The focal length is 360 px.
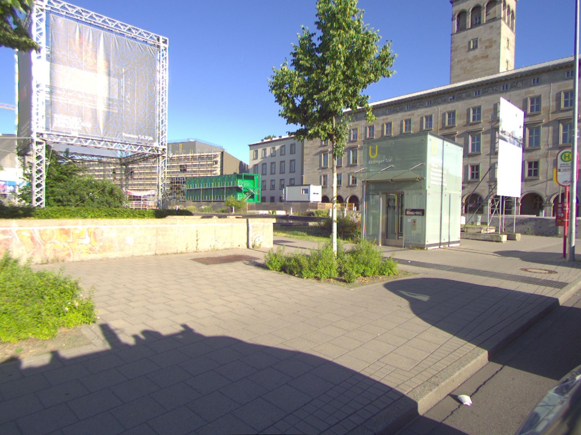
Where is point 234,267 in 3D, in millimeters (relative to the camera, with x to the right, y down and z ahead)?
(-1250, 1057, 7916)

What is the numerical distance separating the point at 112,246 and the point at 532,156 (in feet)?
182

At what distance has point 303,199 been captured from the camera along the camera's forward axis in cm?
6393

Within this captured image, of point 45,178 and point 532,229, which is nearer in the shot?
point 45,178

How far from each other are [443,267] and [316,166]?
68.2 m

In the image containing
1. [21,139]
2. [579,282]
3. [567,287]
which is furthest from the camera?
[21,139]

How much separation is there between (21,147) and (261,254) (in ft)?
41.1

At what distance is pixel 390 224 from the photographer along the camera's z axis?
1552 cm

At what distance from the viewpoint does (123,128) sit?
1487 centimetres

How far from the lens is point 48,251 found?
7547 mm

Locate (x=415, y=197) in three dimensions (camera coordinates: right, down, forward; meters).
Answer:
(4.73, -0.75, 13.94)

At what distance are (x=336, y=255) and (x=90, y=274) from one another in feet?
17.0

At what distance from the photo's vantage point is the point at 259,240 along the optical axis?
11.7 meters

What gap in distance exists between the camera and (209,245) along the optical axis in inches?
410

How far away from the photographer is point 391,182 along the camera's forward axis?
14605 mm

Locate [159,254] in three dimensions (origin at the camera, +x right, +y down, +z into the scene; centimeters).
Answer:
(-338, 92, 910)

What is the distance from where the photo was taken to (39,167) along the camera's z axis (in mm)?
14282

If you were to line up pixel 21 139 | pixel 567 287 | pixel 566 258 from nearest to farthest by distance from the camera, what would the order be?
pixel 567 287, pixel 566 258, pixel 21 139

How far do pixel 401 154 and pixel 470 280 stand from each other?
7.50 m

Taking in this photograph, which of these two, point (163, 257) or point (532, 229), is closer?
point (163, 257)

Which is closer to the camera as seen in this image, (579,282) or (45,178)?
(579,282)

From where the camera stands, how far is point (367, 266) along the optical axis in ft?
25.4

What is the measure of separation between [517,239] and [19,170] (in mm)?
24753
